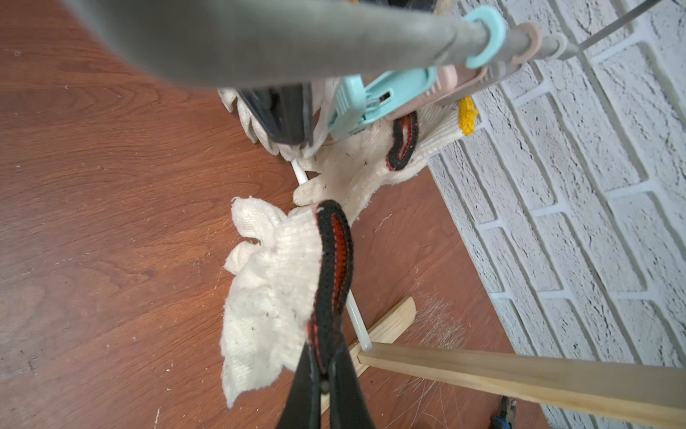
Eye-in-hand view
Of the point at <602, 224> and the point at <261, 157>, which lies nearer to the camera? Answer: the point at <261, 157>
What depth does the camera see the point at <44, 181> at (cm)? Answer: about 20.3 centimeters
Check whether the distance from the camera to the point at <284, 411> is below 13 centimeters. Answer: yes
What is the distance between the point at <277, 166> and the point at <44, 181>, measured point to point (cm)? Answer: about 22.0 centimeters
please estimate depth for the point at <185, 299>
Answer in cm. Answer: about 24.0 centimeters
